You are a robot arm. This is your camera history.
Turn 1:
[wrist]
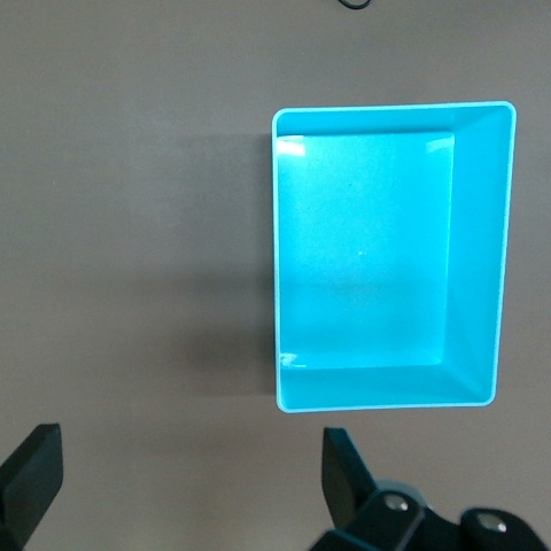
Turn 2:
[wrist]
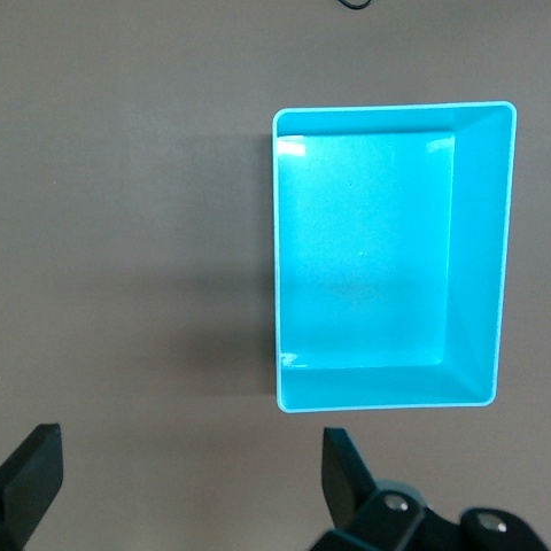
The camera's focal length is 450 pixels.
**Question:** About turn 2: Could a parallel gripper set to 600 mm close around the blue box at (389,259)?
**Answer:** yes

